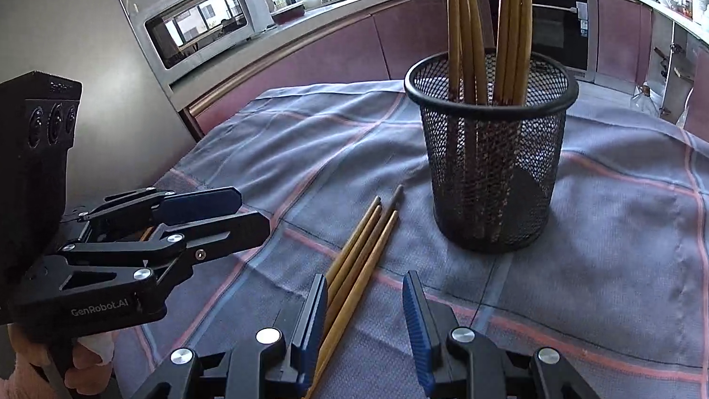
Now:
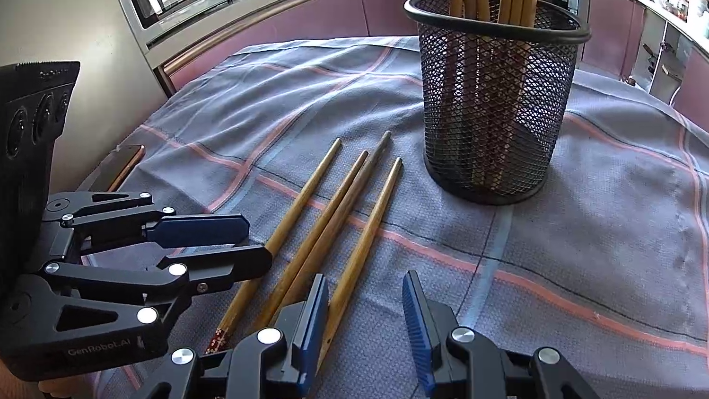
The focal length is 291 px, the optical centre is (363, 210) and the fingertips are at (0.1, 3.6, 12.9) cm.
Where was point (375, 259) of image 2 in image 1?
[388, 307]
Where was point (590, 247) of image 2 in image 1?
[582, 289]
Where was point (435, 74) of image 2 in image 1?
[438, 138]
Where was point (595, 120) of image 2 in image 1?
[596, 156]
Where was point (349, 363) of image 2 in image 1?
[365, 394]
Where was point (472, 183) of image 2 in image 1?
[474, 237]
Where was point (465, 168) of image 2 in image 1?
[468, 223]
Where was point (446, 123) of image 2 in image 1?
[450, 182]
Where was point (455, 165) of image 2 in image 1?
[459, 220]
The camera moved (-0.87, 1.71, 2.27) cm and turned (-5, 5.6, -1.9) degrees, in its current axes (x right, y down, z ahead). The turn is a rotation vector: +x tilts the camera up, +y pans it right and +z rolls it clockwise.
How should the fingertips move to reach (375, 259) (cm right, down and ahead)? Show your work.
In image 1: (388, 307)
Lens distortion: too large to triangulate
Depth by eye ≈ 13.8 cm
Right of the camera = (x - centre x) × depth / focal length = (375 - 363) × 13.8 / 291 = 0.6 cm
Down from the camera = (y - centre y) × depth / focal length = (259 - 210) × 13.8 / 291 = 2.3 cm
From the fingertips = (right, down, depth) - fingertips = (0.6, 2.3, 13.8) - (0.1, 3.6, 12.9) = (0.5, -1.3, 0.9) cm
Between the fingers? maybe
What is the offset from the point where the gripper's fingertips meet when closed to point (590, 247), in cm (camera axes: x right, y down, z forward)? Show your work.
In image 1: (582, 289)
Lens distortion: noticeable, but triangulation still works here
With the camera's turn undone = (582, 289) rotated by (5, -5.6, 1.9) degrees = (535, 264)
Parallax in x = 535 - 590 = -55 px
Pixels from centre = 535 - 363 = 172 px
Depth = (focal length × move right - pixels from centre × move ahead) / parallax = (291 × (-0.87) - 172 × 2.27) / (-55) = (-253.17 - 390.44) / (-55) = -643.61 / (-55) = 11.7 cm
Right of the camera ≈ 11.9 cm
Down from the camera ≈ 1.9 cm
From the fingertips = (right, down, depth) - fingertips = (11.9, 1.9, 11.7) - (0.1, 3.6, 12.9) = (11.8, -1.7, -1.2) cm
Between the fingers? no
